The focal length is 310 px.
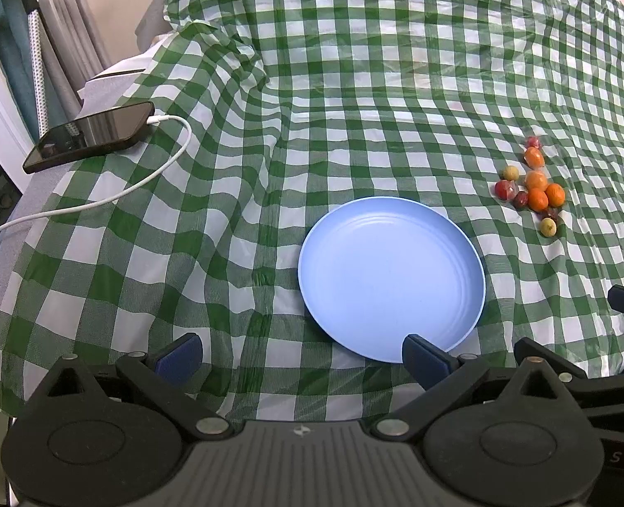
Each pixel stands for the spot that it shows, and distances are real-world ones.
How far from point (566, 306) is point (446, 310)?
0.178 m

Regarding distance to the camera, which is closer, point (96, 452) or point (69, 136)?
point (96, 452)

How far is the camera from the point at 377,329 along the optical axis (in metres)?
0.291

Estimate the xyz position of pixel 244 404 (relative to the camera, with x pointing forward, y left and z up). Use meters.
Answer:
(0.242, 0.059, -0.133)

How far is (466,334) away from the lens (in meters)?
0.255

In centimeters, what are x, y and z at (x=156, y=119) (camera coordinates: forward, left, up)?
(25.7, 15.4, 13.5)

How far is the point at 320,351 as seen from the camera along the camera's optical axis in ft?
0.909

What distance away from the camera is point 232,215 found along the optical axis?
1.011 feet

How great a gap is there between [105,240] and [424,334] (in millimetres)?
298

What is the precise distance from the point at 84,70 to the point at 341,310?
91.4cm

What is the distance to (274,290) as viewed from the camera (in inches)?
12.53

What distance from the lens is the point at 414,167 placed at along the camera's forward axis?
16.71 inches

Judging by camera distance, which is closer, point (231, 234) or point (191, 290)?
point (191, 290)

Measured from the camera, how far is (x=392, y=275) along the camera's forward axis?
324mm

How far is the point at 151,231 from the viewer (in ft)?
0.776

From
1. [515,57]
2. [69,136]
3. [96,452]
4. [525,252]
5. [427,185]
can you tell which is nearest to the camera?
[96,452]

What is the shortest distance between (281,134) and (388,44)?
1.020 ft

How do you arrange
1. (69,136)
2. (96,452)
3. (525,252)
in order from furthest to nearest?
(525,252), (69,136), (96,452)

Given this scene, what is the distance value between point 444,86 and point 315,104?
274 millimetres

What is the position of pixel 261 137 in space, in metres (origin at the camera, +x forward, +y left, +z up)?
(0.413, 0.071, 0.166)

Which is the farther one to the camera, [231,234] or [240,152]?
[240,152]

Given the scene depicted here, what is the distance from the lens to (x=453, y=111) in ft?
1.664

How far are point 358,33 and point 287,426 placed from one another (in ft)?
2.113
